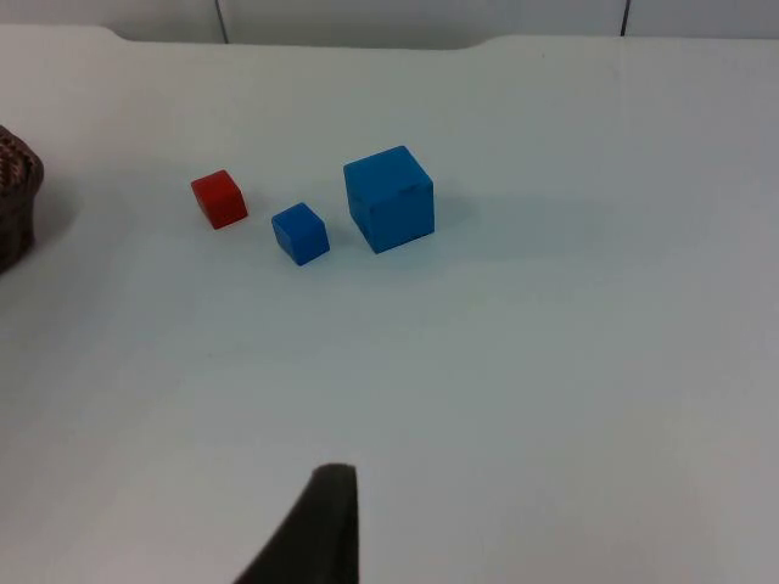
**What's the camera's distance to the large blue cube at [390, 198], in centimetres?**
Roughly 51.3 cm.

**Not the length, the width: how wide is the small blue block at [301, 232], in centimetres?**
Roughly 3.8 cm.

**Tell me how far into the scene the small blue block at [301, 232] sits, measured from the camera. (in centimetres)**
Roughly 52.7 cm.

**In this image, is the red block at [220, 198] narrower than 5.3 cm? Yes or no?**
Yes.

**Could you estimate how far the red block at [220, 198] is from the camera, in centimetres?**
Roughly 55.8 cm.

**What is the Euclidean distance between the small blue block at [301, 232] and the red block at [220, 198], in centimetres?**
Roughly 7.7 cm.

